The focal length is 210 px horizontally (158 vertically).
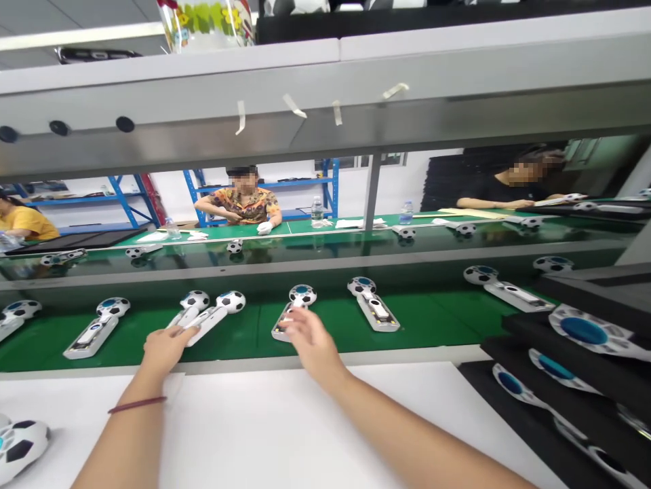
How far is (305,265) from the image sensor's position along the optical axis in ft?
2.947

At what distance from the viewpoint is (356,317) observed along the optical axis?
0.496 meters

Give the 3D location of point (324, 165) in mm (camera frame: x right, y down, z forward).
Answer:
(-46, -1622, 3417)

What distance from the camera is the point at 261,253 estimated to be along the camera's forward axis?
5.363 ft

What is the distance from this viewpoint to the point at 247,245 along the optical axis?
1490 millimetres

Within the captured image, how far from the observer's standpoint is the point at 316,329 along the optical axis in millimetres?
312

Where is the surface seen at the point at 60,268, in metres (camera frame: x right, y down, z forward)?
(-1.259, 0.154, 0.760)

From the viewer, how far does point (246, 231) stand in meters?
1.260

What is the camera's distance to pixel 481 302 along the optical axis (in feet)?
1.955

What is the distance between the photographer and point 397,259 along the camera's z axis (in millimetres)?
847

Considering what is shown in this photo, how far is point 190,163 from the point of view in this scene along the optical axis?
4.850 ft
